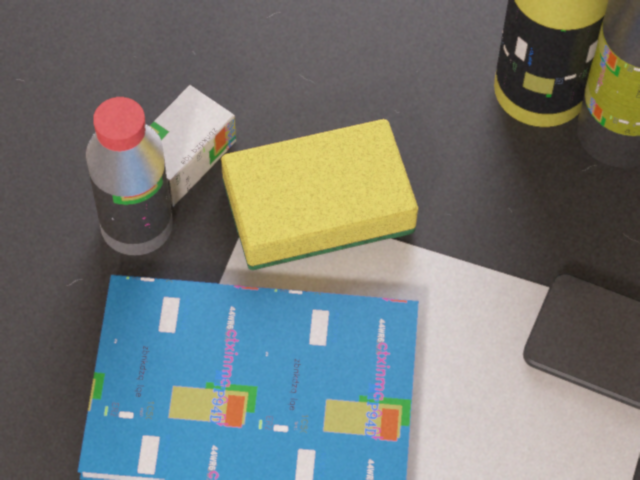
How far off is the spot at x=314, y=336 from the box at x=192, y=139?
0.157 m
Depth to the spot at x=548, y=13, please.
1.075 m
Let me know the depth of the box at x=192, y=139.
1.136 m
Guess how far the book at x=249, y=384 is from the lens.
1.071 m
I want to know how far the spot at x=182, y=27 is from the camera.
1.220 m
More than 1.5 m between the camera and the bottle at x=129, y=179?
no
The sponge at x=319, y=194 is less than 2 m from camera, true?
yes
